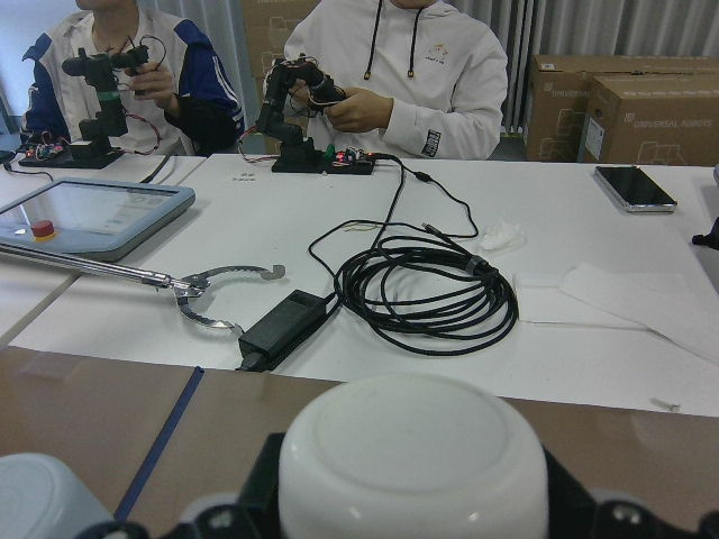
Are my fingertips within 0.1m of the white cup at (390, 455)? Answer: Yes
